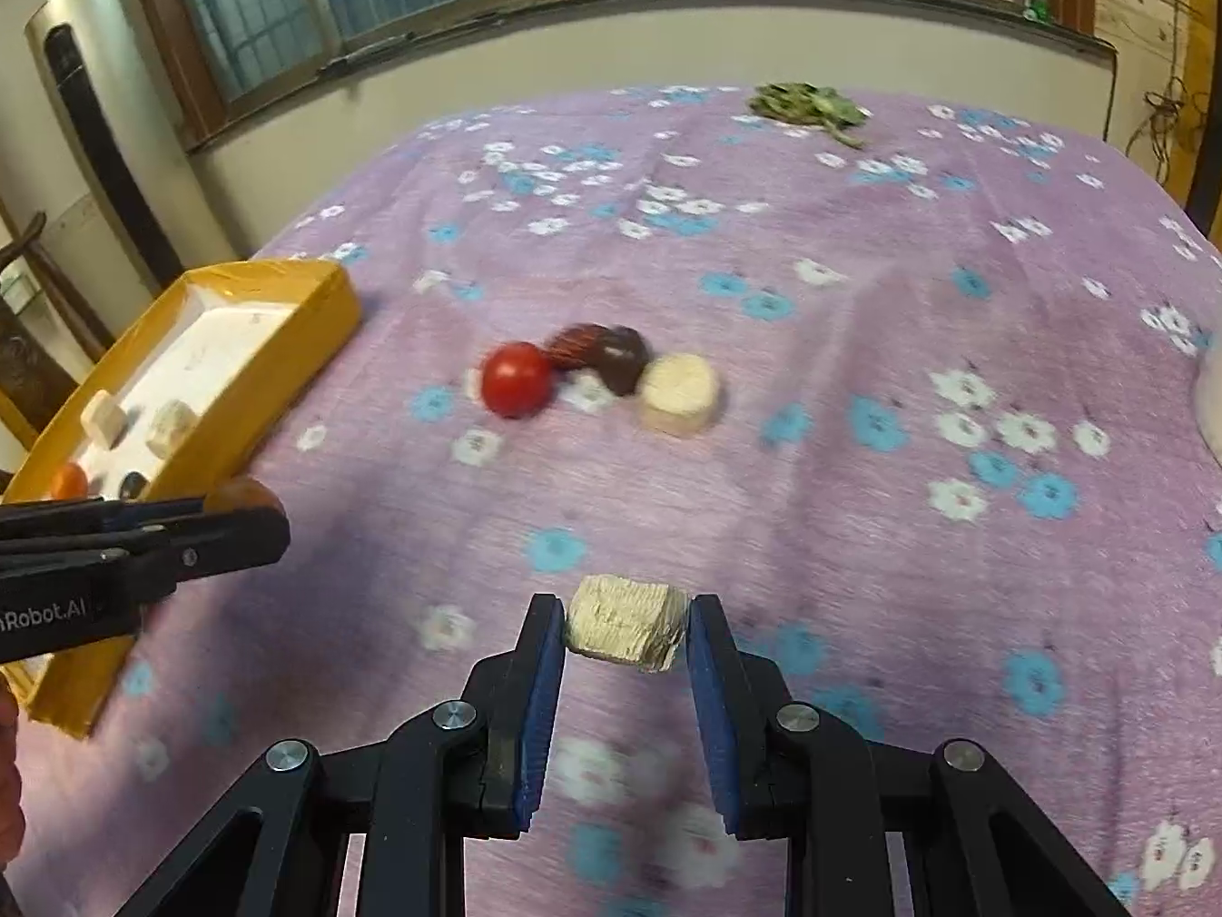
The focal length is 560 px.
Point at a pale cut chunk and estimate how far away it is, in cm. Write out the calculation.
Location: (625, 621)
Edges: (615, 664), (635, 581)
Apparent span = sqrt((635 - 615)^2 + (664 - 581)^2) = 85 px
Real span ≈ 1.8 cm
Depth = focal length * real span / apparent span = 560 * 1.8 / 85 = 11.9 cm
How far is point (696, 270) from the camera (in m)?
0.275
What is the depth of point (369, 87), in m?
1.138
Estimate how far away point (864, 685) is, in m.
0.139
